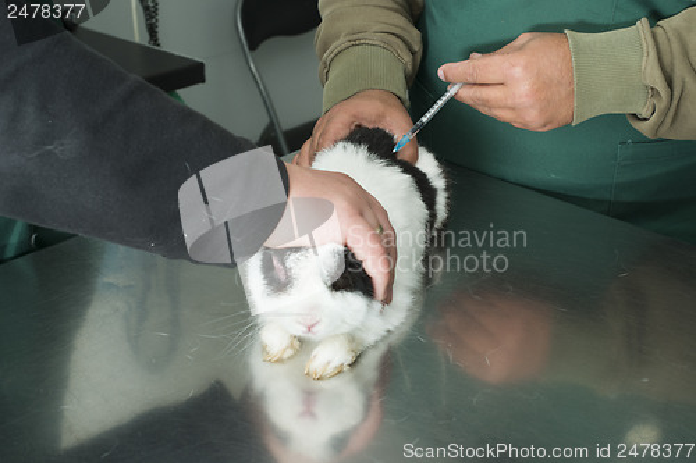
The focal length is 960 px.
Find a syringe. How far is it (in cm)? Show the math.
Position in the image: (428, 116)
Edge pixels: (393, 152), (460, 84)
Size in pixels = √((460 - 393)² + (152 - 84)²) = 95 px
Real size ≈ 9.7 cm
Depth = focal length · real size / size in pixels = 960 · 9.7 / 95 = 98.0 cm
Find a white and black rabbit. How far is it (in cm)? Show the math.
Position in the image: (350, 295)
Edge pixels: (283, 359), (422, 148)
Size in pixels = √((422 - 283)² + (359 - 148)²) = 253 px
Real size ≈ 22.8 cm
Depth = focal length · real size / size in pixels = 960 · 22.8 / 253 = 86.5 cm
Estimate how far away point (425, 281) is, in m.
0.931
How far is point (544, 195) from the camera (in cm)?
104.6
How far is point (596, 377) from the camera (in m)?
0.796
